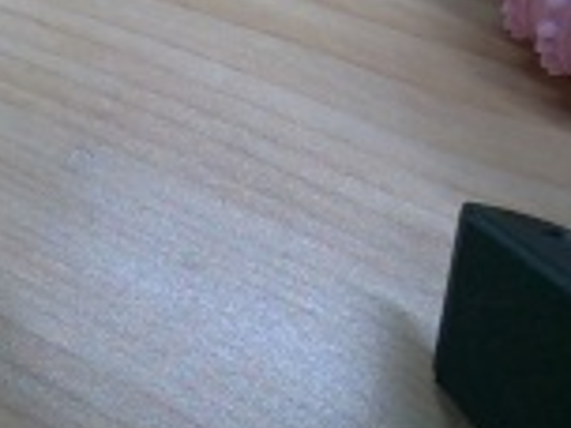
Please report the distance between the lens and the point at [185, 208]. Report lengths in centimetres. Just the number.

11.4

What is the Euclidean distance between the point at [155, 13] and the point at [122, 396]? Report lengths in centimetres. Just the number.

6.4

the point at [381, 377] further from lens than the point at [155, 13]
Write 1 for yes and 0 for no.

0

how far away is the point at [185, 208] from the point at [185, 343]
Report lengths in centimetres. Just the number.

2.0

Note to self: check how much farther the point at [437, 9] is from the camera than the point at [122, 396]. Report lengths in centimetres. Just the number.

4.1

